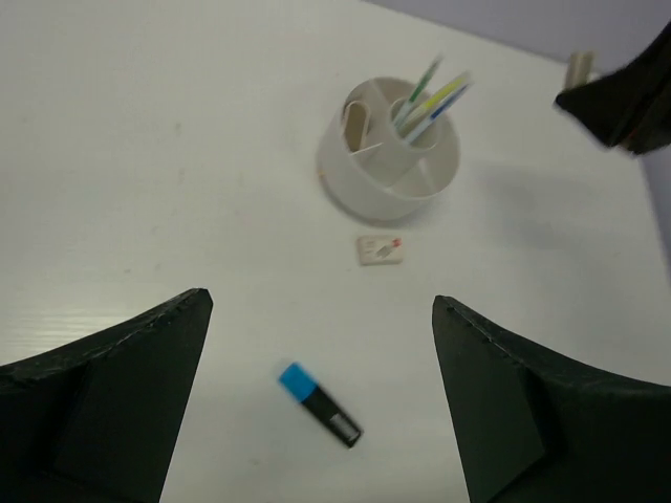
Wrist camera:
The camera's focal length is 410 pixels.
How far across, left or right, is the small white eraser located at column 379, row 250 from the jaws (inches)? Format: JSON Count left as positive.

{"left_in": -2.2}

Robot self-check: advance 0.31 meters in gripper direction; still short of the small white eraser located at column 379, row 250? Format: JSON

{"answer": false}

